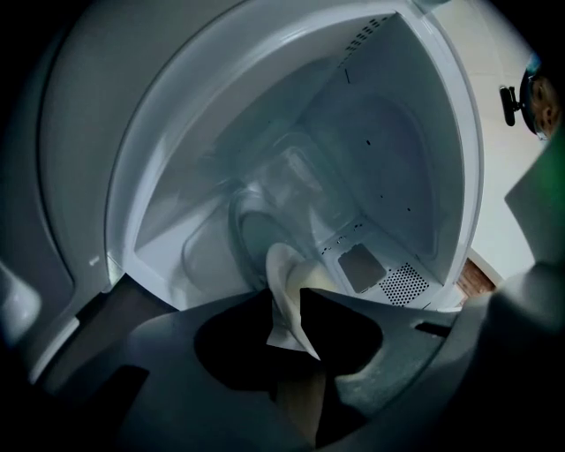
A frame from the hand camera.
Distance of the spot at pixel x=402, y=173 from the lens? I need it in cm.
12.9 cm.
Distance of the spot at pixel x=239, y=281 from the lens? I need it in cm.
11.2 cm.
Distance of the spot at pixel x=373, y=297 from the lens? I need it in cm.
18.7 cm.
